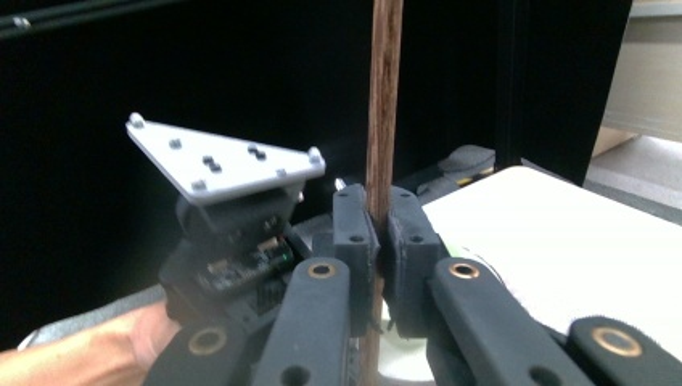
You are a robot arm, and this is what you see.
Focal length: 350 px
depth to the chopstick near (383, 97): 83mm.
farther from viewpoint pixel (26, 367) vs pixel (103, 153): Pixel (103, 153).
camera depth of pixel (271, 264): 172mm.
